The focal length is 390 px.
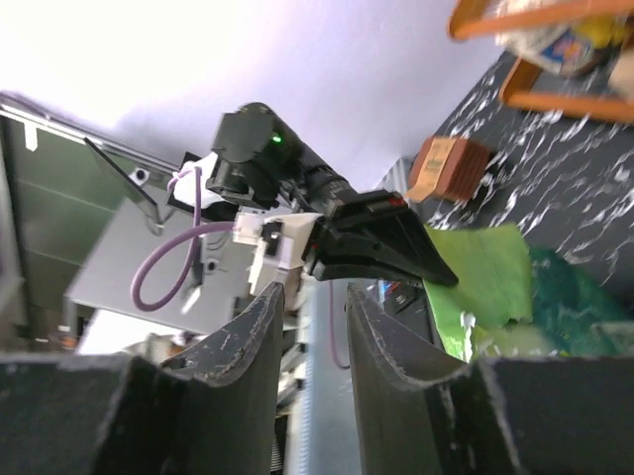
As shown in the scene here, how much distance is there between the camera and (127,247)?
7.979 ft

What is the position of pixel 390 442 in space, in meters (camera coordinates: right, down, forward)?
(0.012, 0.033, 0.064)

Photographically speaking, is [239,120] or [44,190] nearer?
[239,120]

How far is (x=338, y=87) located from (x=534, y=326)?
0.676 m

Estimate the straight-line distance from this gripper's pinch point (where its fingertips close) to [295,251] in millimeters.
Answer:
163

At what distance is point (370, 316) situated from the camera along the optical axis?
105 mm

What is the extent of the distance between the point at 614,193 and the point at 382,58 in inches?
20.27

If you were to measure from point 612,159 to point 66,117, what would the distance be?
3.541ft

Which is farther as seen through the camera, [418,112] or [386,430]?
[418,112]

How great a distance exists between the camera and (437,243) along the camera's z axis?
367mm

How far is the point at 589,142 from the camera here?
482 millimetres

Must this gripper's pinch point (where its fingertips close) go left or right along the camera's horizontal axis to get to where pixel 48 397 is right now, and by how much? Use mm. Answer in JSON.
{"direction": "left", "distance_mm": 21}

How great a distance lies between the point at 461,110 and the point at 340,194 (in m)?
0.565

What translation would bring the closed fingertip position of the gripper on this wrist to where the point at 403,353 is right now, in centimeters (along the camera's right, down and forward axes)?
(1.9, 0.4, -7.0)

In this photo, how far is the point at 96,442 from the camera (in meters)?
0.030

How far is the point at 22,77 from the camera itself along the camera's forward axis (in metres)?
0.847

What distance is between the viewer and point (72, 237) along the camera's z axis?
3.094 meters

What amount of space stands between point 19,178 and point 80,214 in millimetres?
432

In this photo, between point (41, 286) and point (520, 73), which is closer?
point (520, 73)

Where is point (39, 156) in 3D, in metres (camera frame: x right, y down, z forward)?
(-1.815, -0.547, 2.470)

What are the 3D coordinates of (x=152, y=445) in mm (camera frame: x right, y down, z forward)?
(-17, 21, 40)

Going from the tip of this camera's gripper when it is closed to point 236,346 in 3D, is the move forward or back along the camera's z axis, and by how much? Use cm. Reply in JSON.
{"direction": "back", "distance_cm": 6.5}

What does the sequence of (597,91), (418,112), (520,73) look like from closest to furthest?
(597,91) < (520,73) < (418,112)

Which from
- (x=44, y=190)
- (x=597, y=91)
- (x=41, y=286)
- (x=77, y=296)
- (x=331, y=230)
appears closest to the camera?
(x=331, y=230)

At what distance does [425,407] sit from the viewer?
48 millimetres

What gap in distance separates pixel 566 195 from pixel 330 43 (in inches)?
20.59

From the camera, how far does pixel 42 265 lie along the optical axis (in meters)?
3.414
